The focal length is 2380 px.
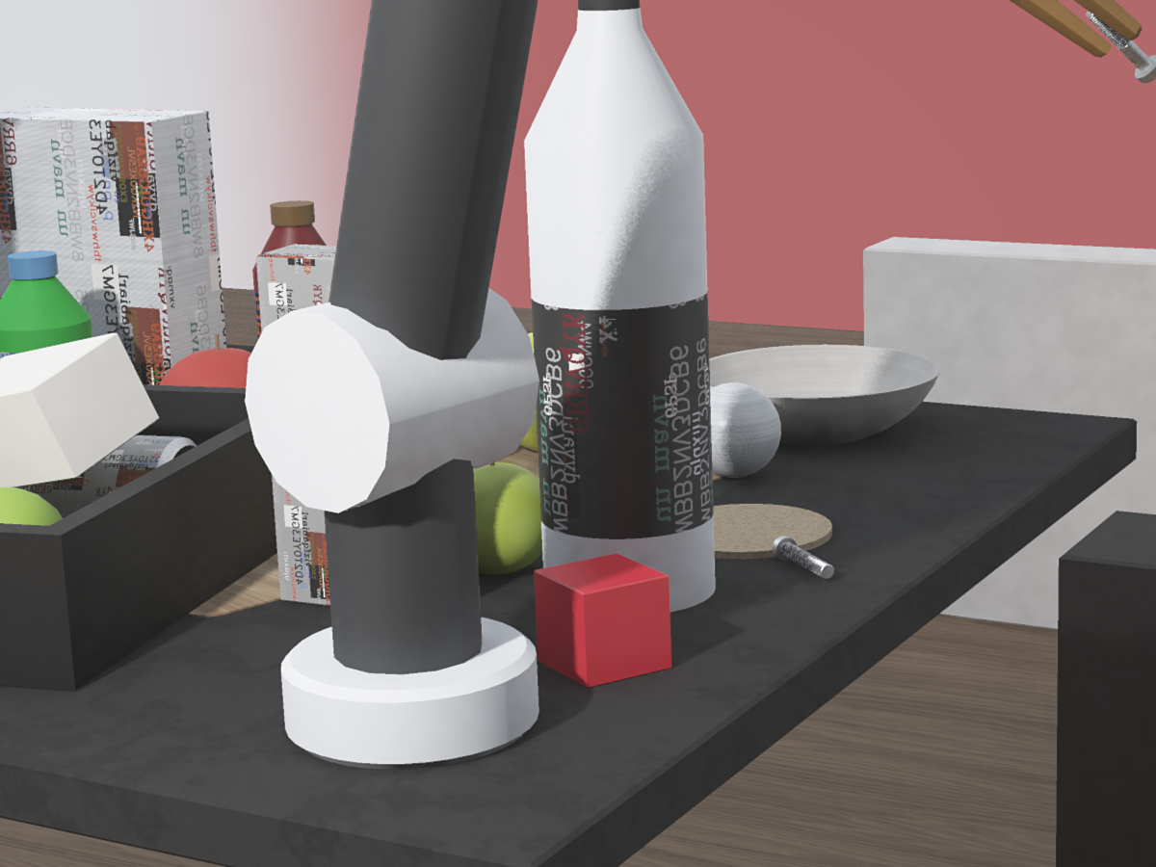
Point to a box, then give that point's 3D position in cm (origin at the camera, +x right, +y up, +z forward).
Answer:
(67, 409), at (-25.6, 1.2, 119.8)

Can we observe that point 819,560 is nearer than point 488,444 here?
No

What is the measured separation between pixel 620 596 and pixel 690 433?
4.88 inches

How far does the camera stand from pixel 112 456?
1.28m

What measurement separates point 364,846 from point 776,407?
1.948 ft

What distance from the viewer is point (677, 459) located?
1.17 m

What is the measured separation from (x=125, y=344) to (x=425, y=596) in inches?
25.16

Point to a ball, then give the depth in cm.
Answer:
[742,430], 140.0 cm

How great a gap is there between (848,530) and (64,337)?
0.51 metres

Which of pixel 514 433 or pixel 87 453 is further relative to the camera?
pixel 87 453

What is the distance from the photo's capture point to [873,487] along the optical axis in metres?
1.40

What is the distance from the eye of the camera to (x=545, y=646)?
1.11 metres

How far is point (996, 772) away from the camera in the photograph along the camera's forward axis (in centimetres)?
321.7

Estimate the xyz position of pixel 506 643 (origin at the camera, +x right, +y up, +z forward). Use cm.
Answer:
(-3.1, -9.2, 104.1)

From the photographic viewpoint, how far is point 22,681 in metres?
1.11

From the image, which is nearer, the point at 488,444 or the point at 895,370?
the point at 488,444

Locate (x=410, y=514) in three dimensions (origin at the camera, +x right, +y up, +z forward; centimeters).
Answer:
(-7.0, -3.4, 99.2)

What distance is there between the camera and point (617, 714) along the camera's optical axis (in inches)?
41.33

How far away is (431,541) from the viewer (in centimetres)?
99.6
